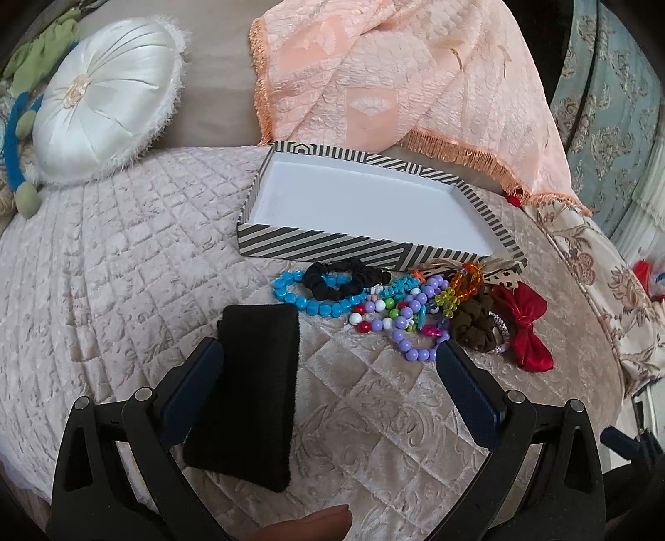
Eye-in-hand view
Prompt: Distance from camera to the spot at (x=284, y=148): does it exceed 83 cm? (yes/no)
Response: no

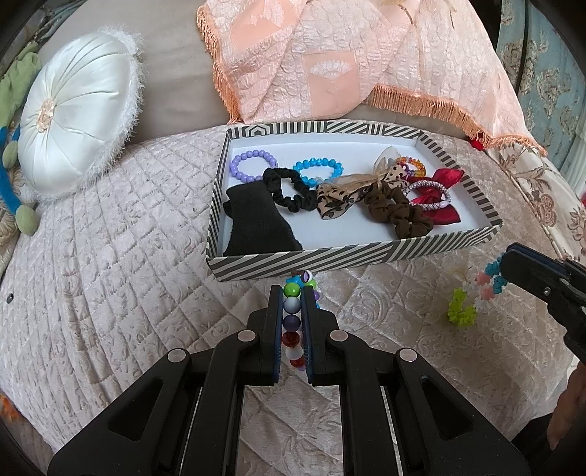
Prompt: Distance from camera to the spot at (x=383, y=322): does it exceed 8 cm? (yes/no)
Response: yes

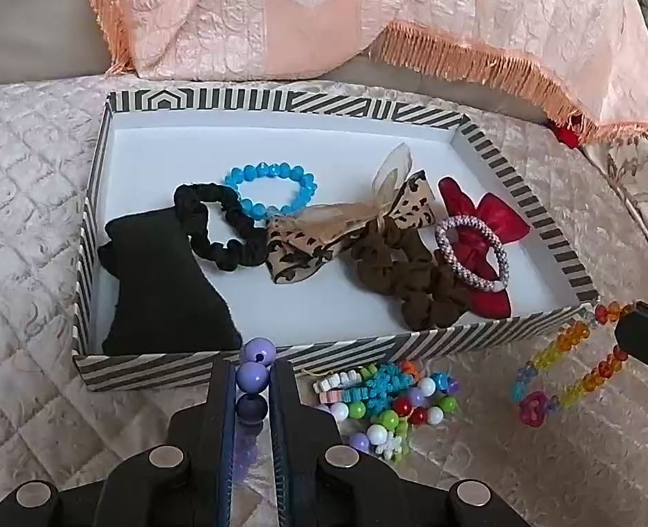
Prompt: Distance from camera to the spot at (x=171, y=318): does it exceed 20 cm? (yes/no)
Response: no

